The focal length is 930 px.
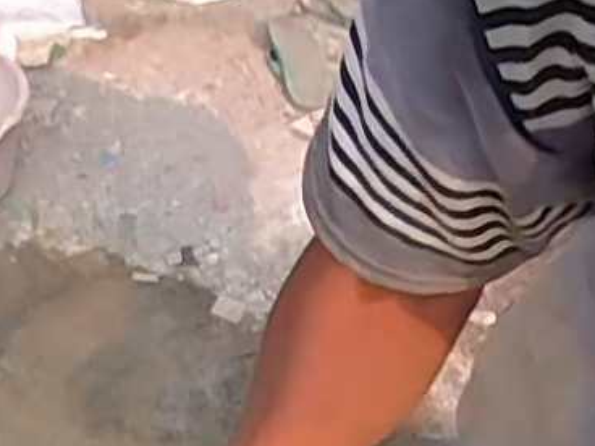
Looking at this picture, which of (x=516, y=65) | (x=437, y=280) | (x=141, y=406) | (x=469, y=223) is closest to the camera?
(x=516, y=65)

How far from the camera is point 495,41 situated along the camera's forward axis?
260 mm

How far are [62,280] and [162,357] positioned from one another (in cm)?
22.5

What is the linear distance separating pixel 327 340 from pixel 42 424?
947 millimetres

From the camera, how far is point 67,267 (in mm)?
1513

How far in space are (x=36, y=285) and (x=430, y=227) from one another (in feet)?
4.001

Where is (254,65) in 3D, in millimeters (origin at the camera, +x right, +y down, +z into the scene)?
(-95, -325, 1978)

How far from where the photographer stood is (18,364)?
135.4 cm

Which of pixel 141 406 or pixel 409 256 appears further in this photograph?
pixel 141 406

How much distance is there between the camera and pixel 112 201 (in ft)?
5.322

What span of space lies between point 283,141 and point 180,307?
451mm

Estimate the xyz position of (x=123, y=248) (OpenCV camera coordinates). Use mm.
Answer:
(-296, 42, 1559)

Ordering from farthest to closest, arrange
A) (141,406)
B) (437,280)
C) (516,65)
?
(141,406)
(437,280)
(516,65)

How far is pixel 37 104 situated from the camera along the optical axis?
174.4 cm

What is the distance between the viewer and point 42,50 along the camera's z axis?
1841mm

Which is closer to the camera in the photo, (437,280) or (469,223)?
(469,223)

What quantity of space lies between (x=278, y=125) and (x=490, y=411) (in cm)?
111.9

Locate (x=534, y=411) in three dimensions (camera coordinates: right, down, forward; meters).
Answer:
(0.180, 0.146, 0.735)

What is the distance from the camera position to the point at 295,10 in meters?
2.198

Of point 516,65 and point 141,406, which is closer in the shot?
point 516,65

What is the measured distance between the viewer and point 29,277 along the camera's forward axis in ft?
4.847

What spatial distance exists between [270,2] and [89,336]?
3.725 ft

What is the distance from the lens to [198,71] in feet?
6.260
